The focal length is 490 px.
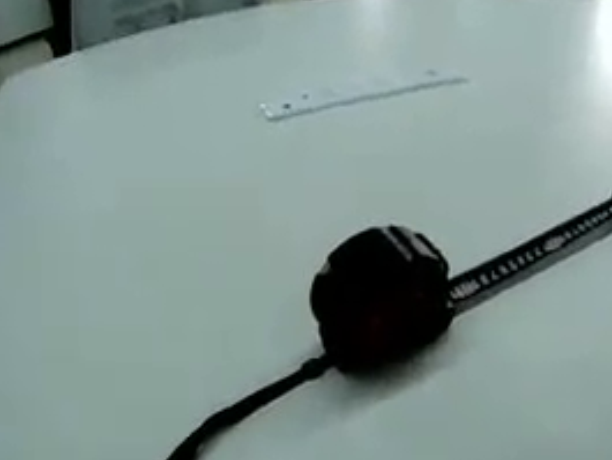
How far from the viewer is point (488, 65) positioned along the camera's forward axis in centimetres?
68.6

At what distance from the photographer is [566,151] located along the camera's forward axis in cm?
48.9

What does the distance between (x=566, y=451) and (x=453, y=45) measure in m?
0.696

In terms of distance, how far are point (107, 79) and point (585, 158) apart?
717 millimetres

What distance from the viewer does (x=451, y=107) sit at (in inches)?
22.59

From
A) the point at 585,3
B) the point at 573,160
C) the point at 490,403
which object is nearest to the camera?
the point at 490,403

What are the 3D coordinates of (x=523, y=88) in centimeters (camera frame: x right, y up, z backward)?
(29.5, 20.2, -61.8)

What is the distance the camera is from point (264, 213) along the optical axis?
0.433 meters

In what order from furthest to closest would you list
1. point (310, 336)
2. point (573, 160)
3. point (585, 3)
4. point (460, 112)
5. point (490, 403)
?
point (585, 3), point (460, 112), point (573, 160), point (310, 336), point (490, 403)

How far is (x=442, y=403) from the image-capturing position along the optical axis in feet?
0.909

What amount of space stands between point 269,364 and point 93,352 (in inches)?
5.29

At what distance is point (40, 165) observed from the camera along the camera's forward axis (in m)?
0.548

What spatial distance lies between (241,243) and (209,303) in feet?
0.216

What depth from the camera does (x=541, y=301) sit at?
0.328 metres

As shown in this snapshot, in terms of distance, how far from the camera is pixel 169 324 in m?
0.345

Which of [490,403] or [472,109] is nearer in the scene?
[490,403]

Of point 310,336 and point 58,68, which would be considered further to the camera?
point 58,68

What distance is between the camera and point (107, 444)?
0.274 m

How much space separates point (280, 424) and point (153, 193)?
28.2cm

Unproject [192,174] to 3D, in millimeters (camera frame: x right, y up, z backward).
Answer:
(-118, 56, -495)

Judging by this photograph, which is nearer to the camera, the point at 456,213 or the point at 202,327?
the point at 202,327

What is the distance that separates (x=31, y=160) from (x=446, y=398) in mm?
561

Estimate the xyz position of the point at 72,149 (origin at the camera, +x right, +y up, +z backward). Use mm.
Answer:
(-301, 100, -570)
